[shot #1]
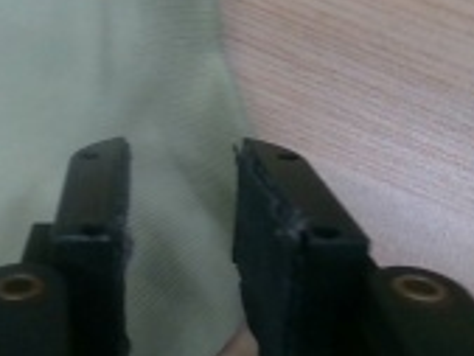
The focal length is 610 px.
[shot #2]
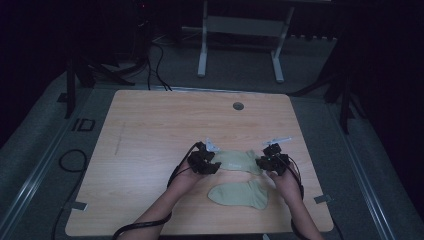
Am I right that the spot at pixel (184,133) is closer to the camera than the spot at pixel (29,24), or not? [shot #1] Yep
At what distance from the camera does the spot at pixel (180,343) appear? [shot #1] 4.1 inches
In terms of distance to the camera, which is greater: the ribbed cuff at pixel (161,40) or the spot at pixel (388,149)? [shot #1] The spot at pixel (388,149)
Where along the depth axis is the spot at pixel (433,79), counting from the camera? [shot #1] 5.9 inches
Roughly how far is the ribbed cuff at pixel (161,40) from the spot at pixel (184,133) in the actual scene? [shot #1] 0.8 inches
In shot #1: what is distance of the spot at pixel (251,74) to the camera 5.7 inches
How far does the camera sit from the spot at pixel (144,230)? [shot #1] 4.2 inches
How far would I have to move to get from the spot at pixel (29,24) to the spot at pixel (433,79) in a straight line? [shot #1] 3.7 inches
